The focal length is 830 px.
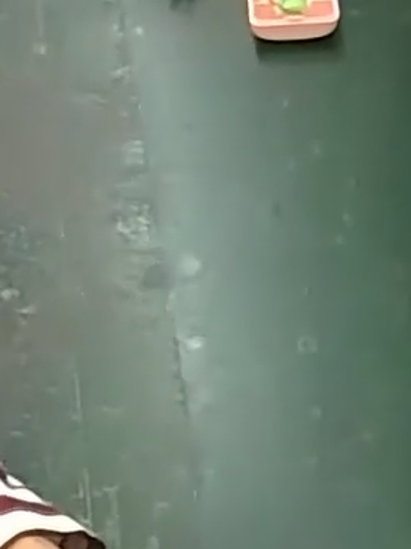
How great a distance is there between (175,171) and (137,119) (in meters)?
0.04

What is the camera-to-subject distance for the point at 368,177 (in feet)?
1.24

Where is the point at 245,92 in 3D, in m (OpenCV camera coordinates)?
(0.020, -0.091, 0.413)

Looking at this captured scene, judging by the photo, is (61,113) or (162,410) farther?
(61,113)

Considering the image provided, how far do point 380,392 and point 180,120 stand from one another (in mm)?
166

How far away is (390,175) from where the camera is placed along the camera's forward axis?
375 mm

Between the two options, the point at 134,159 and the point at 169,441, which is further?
the point at 134,159

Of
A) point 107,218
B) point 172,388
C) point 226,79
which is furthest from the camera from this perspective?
point 226,79

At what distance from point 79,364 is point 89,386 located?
0.45 inches

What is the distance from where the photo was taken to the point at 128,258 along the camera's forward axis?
14.42 inches

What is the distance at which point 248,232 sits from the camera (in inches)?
14.48

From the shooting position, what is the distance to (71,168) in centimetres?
39.5

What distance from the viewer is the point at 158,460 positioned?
319 mm

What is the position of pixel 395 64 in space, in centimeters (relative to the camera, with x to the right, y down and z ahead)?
(9.5, -10.5, 41.0)

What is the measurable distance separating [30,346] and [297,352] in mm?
110

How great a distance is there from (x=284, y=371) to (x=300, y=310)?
2.9 centimetres

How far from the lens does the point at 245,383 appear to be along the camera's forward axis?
0.33 m

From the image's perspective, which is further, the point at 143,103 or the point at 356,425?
the point at 143,103

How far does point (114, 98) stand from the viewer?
0.41 m

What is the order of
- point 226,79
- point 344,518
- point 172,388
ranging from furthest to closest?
point 226,79, point 172,388, point 344,518

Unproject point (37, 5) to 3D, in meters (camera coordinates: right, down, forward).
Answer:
(-0.091, -0.146, 0.452)

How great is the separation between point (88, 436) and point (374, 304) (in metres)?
0.13

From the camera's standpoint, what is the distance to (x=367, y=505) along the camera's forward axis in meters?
0.30
